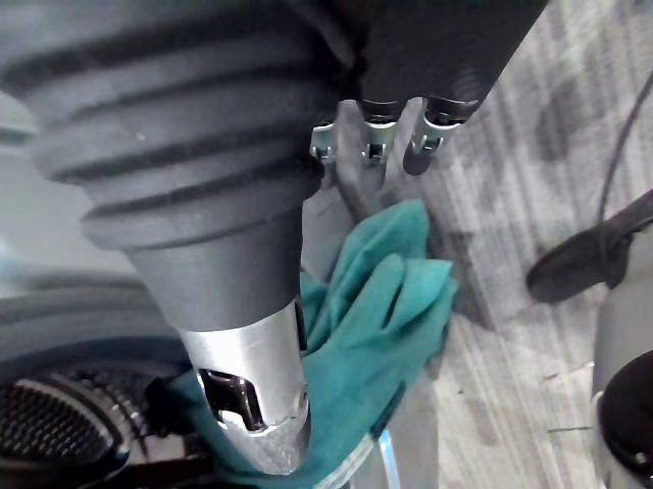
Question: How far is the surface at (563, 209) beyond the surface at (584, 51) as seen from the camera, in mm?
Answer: 68

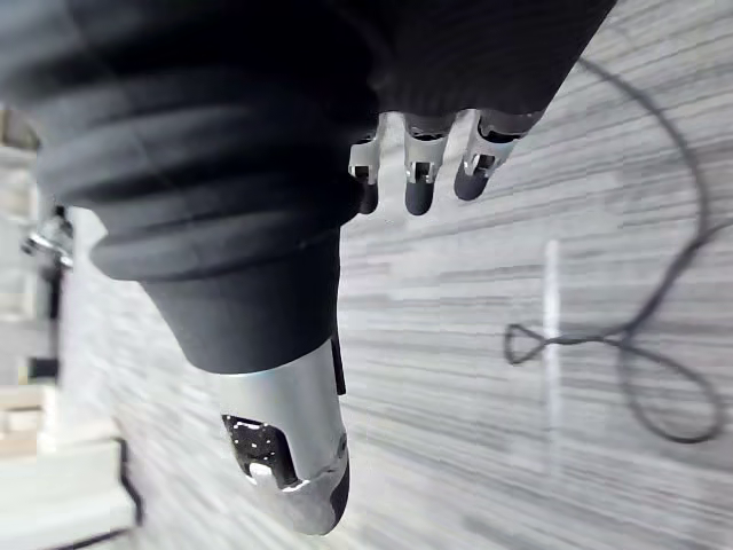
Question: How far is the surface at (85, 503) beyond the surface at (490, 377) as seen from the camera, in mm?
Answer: 1118

